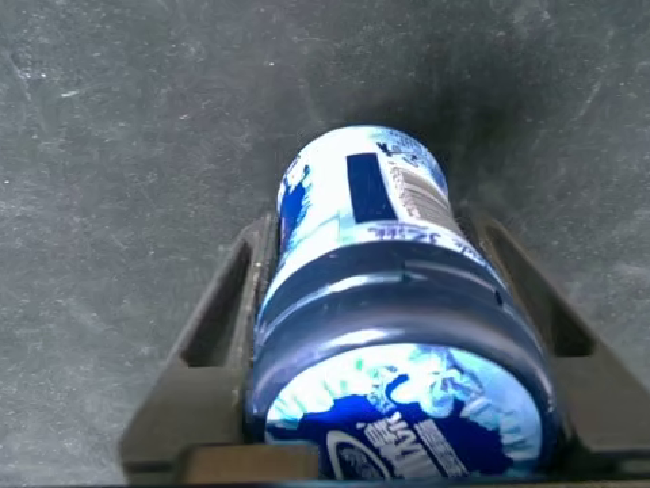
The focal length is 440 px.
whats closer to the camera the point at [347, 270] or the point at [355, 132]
the point at [347, 270]

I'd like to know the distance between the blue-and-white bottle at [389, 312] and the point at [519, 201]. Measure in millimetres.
95 mm

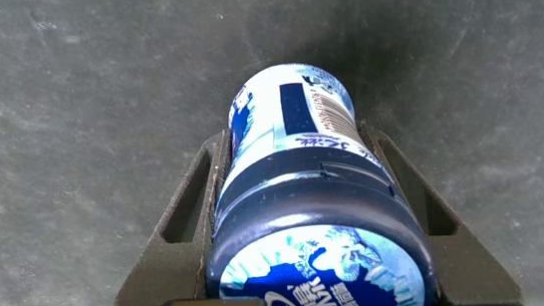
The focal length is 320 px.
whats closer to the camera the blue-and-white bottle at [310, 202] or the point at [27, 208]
the blue-and-white bottle at [310, 202]

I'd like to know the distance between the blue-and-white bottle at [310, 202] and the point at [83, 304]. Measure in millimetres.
190 mm

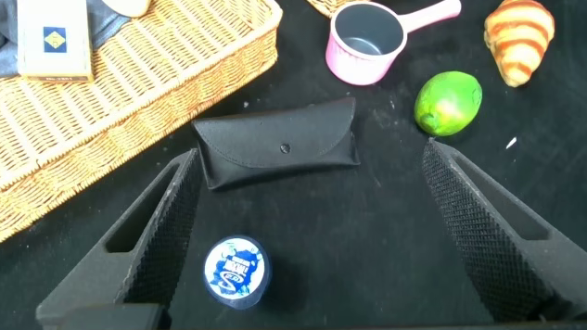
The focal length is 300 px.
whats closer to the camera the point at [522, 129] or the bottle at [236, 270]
the bottle at [236, 270]

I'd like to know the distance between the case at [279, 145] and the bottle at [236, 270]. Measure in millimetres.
135 mm

